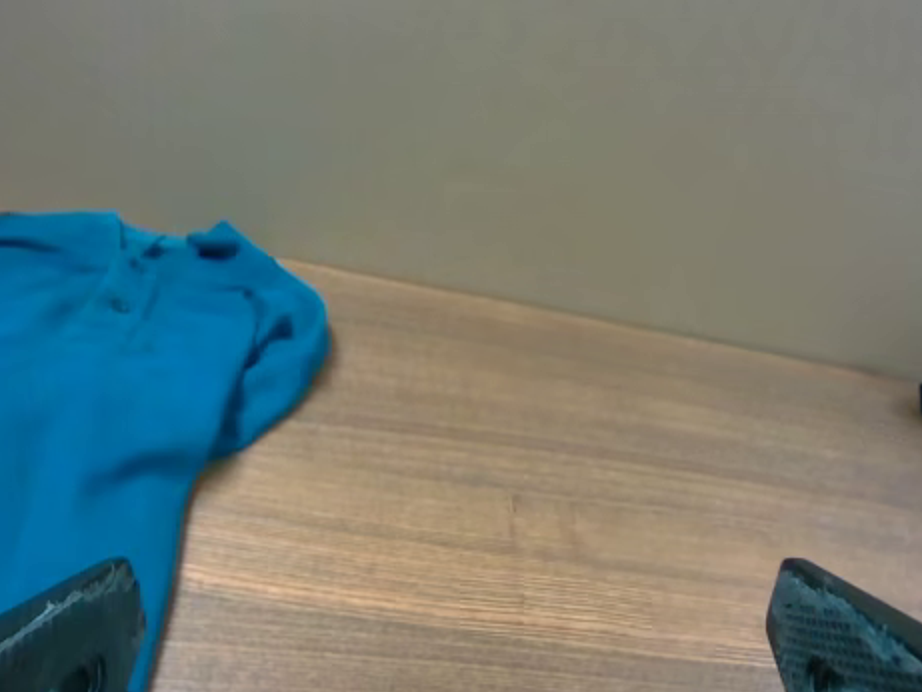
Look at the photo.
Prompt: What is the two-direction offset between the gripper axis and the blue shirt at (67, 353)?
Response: 209 millimetres left, 74 millimetres down

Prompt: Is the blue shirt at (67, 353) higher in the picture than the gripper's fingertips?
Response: yes

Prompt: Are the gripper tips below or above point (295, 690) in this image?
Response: above

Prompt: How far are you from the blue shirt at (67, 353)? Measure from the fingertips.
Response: roughly 325 millimetres

